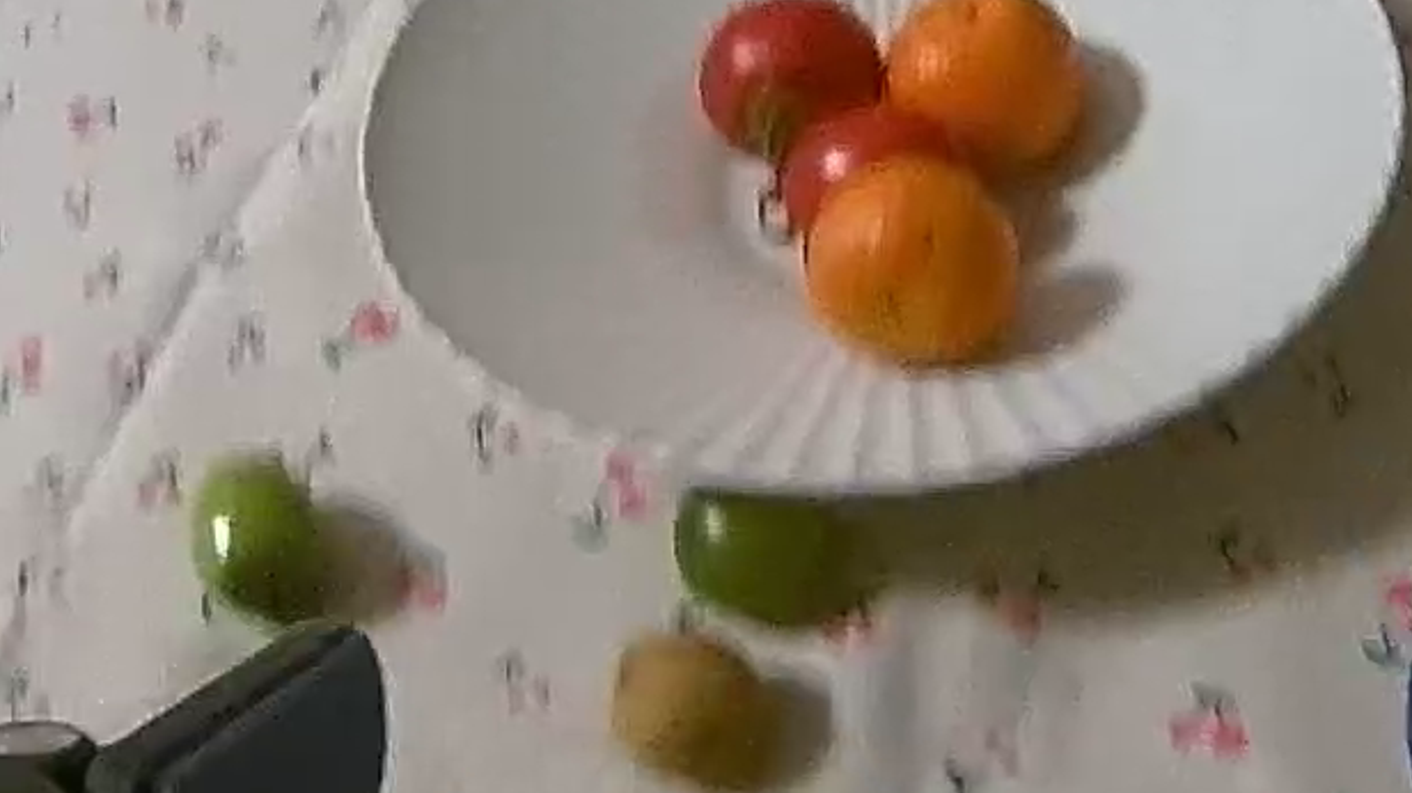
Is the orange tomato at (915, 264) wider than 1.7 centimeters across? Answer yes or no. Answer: yes
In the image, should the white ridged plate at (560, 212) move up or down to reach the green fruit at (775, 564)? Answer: down
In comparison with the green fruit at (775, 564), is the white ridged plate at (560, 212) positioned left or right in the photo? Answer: left
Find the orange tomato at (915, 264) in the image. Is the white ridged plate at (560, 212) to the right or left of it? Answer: left
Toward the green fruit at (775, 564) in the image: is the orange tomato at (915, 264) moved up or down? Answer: down
